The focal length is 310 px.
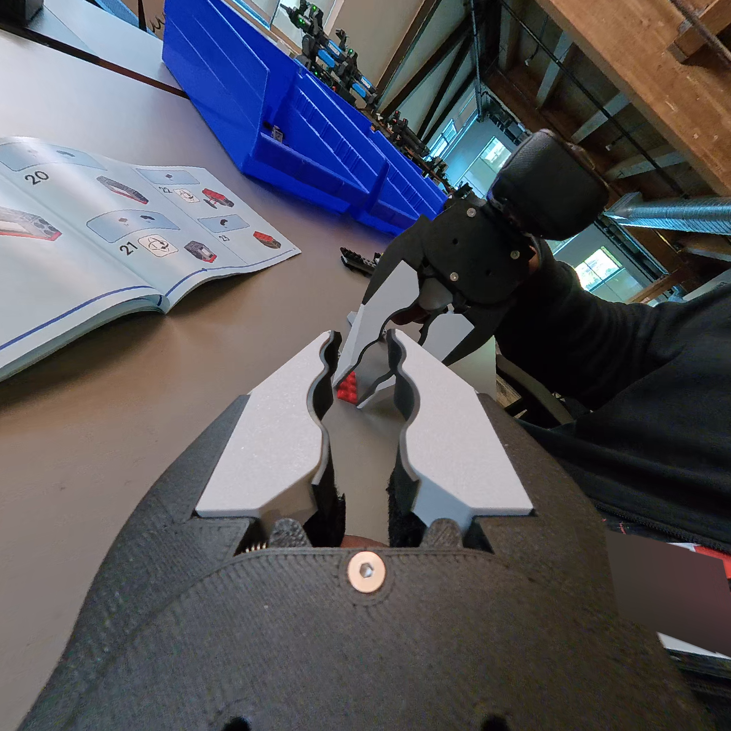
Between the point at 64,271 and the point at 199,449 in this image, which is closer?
the point at 199,449

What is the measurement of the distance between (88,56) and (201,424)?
0.444m

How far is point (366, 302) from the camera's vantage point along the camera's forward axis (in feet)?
0.704

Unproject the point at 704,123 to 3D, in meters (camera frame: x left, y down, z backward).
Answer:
(-3.716, -2.649, -3.358)

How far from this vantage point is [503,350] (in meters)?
0.371

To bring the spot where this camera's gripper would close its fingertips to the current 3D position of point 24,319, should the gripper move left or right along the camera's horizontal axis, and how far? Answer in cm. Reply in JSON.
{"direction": "left", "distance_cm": 13.2}

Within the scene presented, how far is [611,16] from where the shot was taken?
3323 mm

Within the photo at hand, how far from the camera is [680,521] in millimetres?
200

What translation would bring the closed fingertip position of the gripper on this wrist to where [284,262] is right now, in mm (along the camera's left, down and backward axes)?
(80, -85, -150)

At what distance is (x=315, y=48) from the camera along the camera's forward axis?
6.129ft

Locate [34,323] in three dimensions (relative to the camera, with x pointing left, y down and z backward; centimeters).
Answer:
(12.9, -1.6, -11.9)

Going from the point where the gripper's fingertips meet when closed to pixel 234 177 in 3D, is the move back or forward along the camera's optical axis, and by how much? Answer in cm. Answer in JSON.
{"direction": "forward", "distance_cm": 19.9}

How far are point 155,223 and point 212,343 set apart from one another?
0.092 m

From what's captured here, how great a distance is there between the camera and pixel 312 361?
109mm

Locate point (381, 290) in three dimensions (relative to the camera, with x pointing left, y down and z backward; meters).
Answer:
(-0.011, -0.052, -0.213)

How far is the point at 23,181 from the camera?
0.552ft

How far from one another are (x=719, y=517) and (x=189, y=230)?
40.6 cm

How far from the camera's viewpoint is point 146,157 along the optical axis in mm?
269

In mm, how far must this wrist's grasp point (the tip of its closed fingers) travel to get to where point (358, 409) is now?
98

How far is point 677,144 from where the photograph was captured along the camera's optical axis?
3562 millimetres

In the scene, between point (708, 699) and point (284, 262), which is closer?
point (708, 699)

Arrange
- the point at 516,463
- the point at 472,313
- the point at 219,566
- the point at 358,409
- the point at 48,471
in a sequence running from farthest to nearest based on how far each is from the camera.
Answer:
1. the point at 358,409
2. the point at 472,313
3. the point at 48,471
4. the point at 516,463
5. the point at 219,566

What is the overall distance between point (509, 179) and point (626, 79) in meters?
5.403

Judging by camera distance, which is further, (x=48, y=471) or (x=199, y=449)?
(x=48, y=471)

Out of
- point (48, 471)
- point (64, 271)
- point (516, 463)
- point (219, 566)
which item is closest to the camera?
point (219, 566)

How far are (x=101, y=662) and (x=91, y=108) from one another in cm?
39.8

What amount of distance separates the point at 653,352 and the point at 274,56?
2.283 ft
